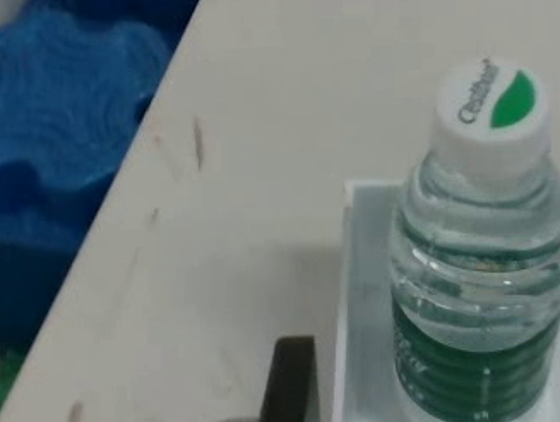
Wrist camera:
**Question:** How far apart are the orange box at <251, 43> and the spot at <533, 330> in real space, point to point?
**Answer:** no orange box visible

